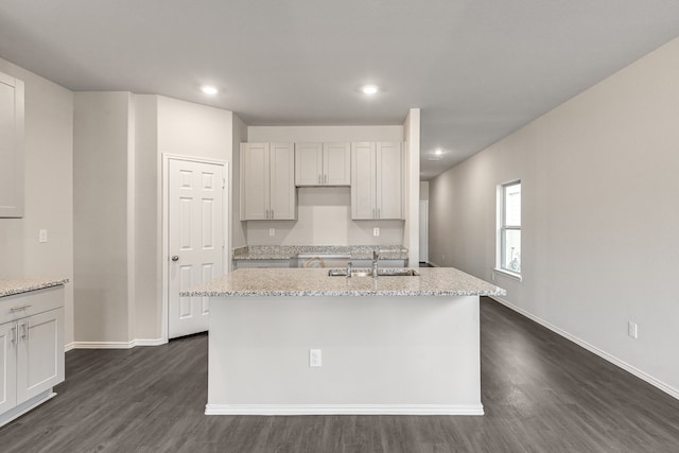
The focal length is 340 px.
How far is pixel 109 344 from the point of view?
3.59 m

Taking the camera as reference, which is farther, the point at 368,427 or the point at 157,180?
the point at 157,180

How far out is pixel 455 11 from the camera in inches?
86.9

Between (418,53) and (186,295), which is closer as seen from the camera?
(186,295)

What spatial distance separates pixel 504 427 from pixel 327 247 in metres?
3.12

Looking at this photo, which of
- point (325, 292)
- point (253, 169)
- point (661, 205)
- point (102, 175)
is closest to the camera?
point (325, 292)

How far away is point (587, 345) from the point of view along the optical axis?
11.5 feet

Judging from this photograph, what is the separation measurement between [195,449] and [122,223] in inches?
100

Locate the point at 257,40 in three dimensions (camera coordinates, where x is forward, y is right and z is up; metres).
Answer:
(2.59, -0.62, 1.41)

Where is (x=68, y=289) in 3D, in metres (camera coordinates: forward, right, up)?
(3.52, -2.79, -0.65)

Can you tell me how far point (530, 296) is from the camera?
4586mm

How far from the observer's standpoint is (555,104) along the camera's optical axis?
392 cm

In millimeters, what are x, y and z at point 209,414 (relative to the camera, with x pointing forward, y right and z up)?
(2307, -878, -1269)

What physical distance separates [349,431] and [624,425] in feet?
5.76

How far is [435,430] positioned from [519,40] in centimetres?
279

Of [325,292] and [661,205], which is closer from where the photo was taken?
[325,292]

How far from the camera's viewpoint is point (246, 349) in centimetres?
233

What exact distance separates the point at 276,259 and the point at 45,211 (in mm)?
2334

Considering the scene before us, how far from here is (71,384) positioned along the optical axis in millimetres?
2760

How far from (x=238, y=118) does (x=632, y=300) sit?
4.61m

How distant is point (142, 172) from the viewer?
3.67 meters

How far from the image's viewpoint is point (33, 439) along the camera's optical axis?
2.06 metres

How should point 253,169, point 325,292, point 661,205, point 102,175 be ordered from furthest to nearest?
point 253,169, point 102,175, point 661,205, point 325,292
